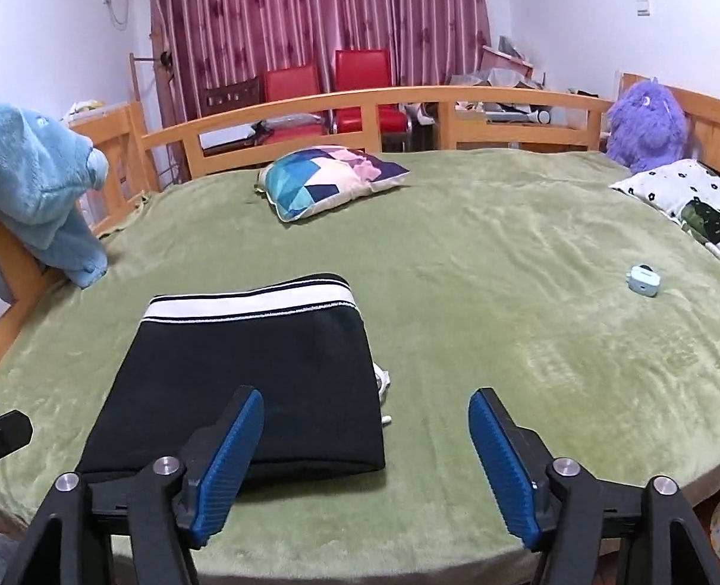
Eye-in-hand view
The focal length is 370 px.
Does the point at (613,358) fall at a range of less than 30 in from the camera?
yes
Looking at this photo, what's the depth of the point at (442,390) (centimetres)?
38.1 cm
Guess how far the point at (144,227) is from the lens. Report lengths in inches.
37.5 in
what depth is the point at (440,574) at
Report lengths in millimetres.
240 mm
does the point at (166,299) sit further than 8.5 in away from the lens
yes
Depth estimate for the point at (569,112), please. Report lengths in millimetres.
1407 mm
